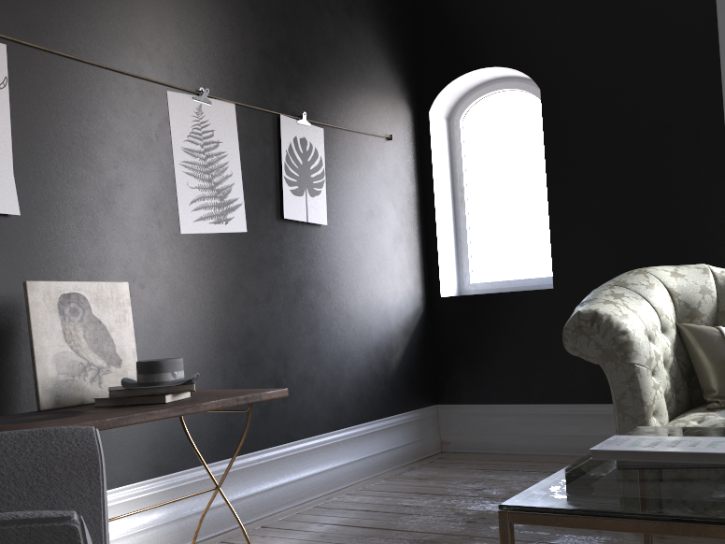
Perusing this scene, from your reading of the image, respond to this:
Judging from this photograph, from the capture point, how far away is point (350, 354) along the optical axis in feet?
16.3

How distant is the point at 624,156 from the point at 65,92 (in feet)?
10.8

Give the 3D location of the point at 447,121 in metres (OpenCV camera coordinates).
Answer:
(0.63, -1.11, 6.12)

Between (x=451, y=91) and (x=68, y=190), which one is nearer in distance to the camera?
(x=68, y=190)

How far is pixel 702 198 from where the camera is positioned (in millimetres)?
4868

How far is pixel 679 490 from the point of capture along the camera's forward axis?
163 centimetres

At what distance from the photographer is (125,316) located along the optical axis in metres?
3.17

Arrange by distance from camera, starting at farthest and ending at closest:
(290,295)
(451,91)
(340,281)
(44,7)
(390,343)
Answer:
(451,91), (390,343), (340,281), (290,295), (44,7)

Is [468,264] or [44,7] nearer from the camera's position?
[44,7]

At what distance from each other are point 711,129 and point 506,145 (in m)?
1.49

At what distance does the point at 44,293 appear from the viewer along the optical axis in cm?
289

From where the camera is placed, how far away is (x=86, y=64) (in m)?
3.51

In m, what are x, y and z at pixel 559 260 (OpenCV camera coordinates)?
(1.28, -0.08, 5.34)

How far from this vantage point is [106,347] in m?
3.07

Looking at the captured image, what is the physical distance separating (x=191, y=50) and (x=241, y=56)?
0.37m

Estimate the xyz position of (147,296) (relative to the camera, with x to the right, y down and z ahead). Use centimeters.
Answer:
(-94, 11, 366)

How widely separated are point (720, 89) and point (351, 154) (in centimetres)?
222

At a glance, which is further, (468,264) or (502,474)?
(468,264)

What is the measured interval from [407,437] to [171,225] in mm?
2352

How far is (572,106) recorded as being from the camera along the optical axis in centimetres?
532

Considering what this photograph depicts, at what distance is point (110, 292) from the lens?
123 inches

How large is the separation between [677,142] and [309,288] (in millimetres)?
2381

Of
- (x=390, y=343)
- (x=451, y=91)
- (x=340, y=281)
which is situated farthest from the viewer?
(x=451, y=91)
